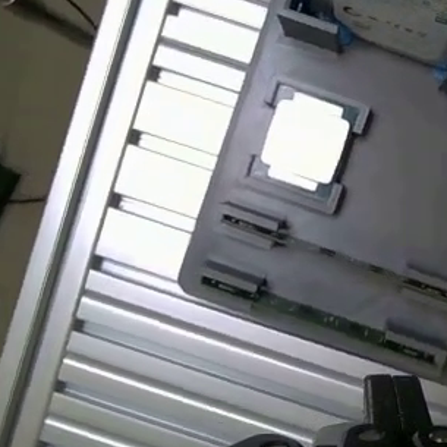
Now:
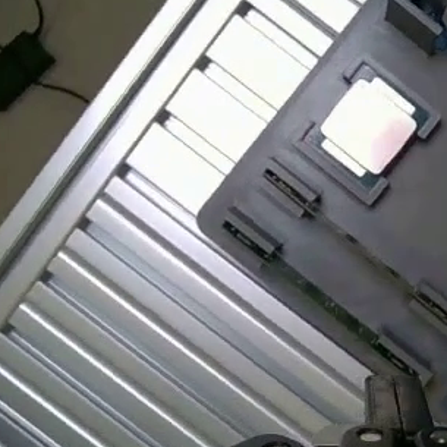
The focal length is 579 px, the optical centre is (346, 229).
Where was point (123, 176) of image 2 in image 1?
[99, 267]
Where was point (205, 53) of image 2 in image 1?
[133, 126]
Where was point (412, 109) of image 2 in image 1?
[340, 110]
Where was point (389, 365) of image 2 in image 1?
[404, 357]
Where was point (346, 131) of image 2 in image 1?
[286, 152]
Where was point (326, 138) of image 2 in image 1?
[269, 166]
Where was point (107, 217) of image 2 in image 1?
[97, 311]
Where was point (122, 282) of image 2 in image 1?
[131, 366]
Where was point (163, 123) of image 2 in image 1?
[118, 206]
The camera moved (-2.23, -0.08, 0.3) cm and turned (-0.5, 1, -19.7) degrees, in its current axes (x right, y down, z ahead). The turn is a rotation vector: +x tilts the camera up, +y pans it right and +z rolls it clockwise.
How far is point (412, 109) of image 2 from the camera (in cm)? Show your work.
Match in image 1: (340, 110)
Lens distortion: small
Without the rotation = (340, 110) rotated by (0.5, -1, 19.7) degrees = (371, 108)
Disparity in x = 371 - 412 = -41 px
Pixels from centre = 371 - 346 = 25 px
Depth = (focal length * move right - pixels from centre * move ahead) / disparity = (579 * (-2.23) - 25 * 0.3) / (-41) = (-1291.17 - 7.5) / (-41) = -1298.67 / (-41) = 31.7 cm
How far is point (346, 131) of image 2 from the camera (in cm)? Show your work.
Match in image 1: (286, 152)
Lens distortion: small
Without the rotation = (286, 152) rotated by (0.5, -1, 19.7) degrees = (306, 129)
Disparity in x = 306 - 346 = -40 px
Pixels from centre = 306 - 346 = -40 px
Depth = (focal length * move right - pixels from centre * move ahead) / disparity = (579 * (-2.23) - (-40) * 0.3) / (-40) = (-1291.17 - (-12)) / (-40) = -1279.17 / (-40) = 32.0 cm
